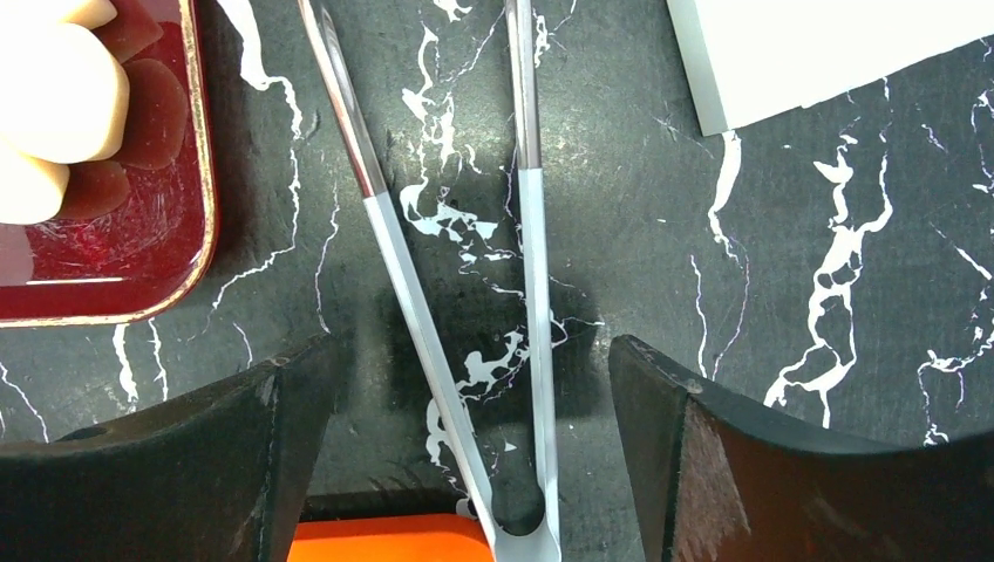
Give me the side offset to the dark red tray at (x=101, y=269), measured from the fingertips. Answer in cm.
Left by 11.2cm
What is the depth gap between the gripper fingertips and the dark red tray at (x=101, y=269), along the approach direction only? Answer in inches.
0.8in
